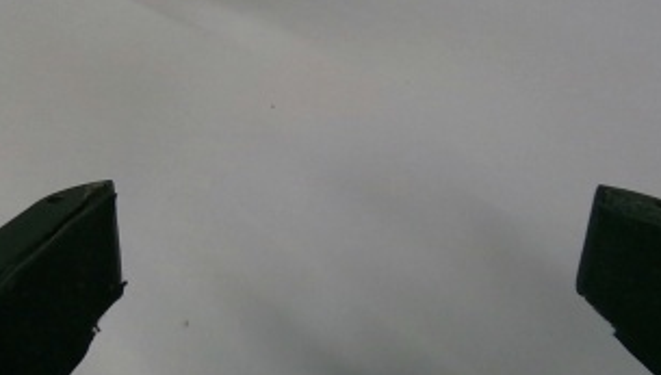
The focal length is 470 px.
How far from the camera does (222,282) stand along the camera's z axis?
162 mm

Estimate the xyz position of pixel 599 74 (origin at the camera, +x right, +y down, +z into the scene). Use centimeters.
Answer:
(11.0, -4.7, 19.8)

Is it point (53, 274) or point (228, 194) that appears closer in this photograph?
point (53, 274)

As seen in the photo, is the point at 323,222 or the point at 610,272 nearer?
the point at 610,272

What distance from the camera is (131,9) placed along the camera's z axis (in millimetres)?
271

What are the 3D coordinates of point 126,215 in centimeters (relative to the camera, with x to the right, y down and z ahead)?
(-8.1, 1.1, 18.4)

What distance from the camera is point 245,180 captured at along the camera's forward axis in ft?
0.613

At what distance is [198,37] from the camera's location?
24.7 cm

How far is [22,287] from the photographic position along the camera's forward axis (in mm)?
62

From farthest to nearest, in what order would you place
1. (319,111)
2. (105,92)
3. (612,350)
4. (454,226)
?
(105,92), (319,111), (454,226), (612,350)

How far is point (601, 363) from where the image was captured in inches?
5.34

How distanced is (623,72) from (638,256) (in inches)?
5.76

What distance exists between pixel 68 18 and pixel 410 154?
0.760ft

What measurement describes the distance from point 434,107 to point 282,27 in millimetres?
97

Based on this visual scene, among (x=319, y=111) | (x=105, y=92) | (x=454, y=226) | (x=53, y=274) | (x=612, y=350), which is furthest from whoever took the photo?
(x=105, y=92)

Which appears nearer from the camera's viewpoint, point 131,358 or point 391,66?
point 131,358

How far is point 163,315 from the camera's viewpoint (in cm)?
15.8

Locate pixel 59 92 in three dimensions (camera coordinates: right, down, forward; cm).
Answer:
(-14.1, -5.0, 23.4)

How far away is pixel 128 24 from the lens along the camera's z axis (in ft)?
0.861

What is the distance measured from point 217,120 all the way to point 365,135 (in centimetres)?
6.7

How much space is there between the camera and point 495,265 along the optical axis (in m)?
0.155

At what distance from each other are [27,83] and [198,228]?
15.0 cm

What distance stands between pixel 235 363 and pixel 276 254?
0.038 meters
